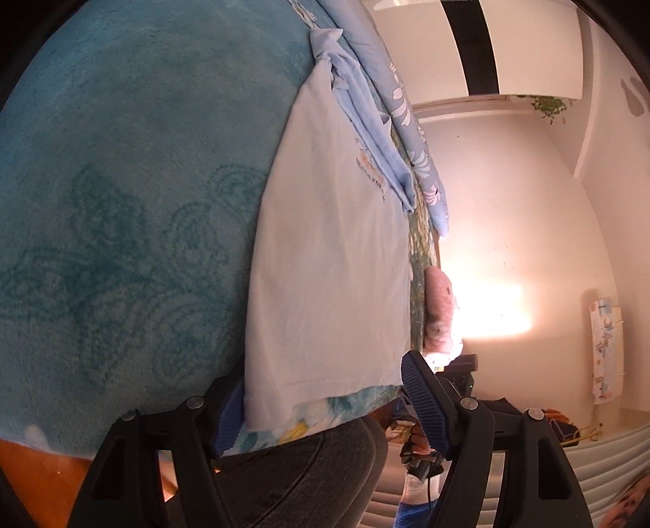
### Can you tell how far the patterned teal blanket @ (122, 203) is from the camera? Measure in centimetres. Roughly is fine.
The camera is 6 cm from the patterned teal blanket @ (122, 203).

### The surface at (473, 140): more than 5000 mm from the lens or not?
no

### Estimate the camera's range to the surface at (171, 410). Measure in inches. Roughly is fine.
I'd say 3 in.

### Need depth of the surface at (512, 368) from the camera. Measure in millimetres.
The camera is 1648 mm from the surface at (512, 368).

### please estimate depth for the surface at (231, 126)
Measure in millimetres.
I'd estimate 111 mm.

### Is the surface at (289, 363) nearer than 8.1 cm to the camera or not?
no

